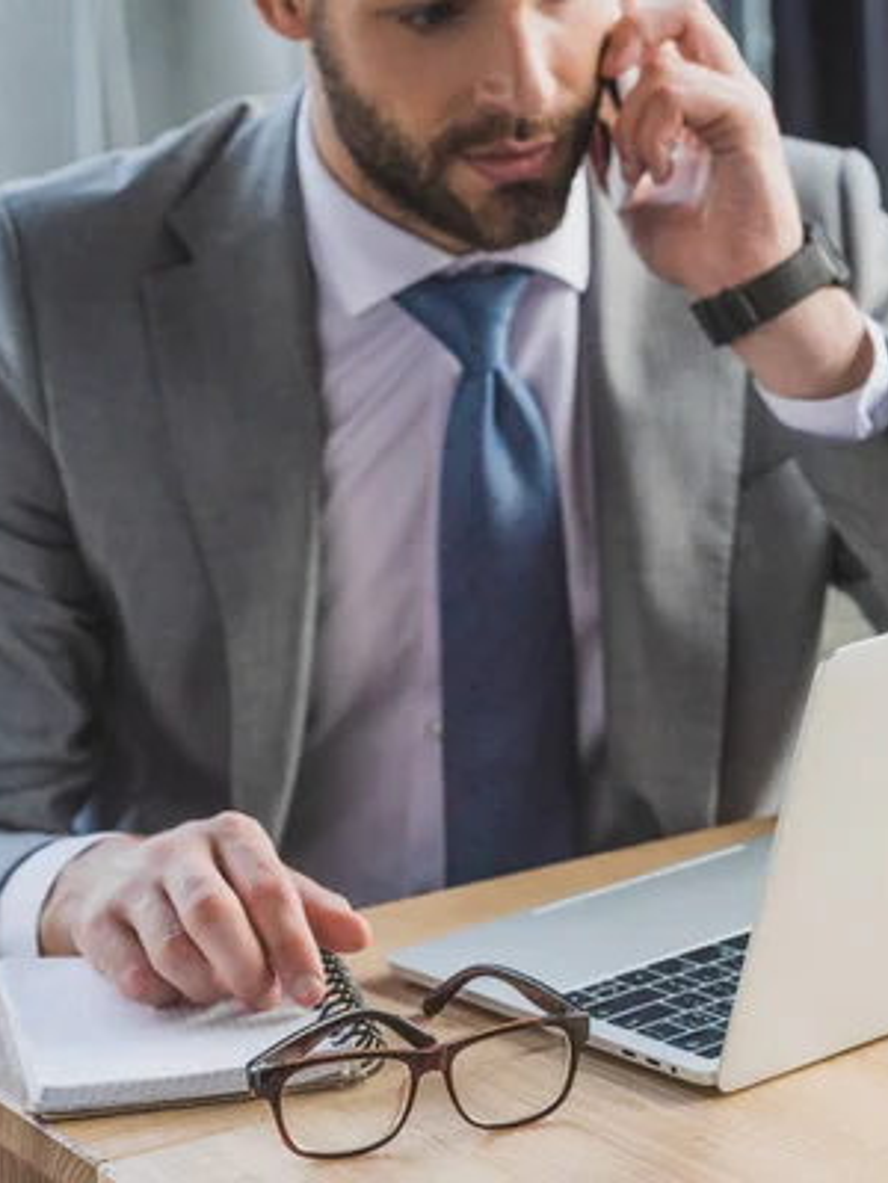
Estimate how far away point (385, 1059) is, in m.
1.82
